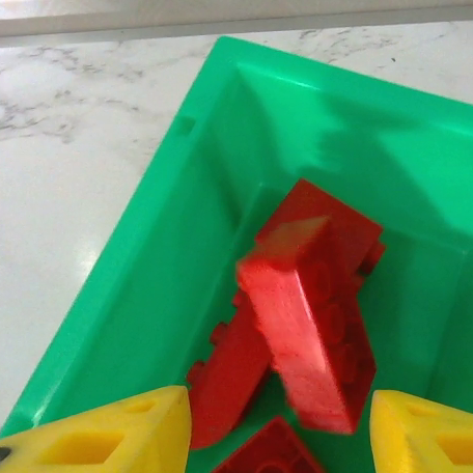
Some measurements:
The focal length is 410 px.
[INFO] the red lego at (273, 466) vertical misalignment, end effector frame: 2.0 in down
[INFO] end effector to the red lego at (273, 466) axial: 0.9 in
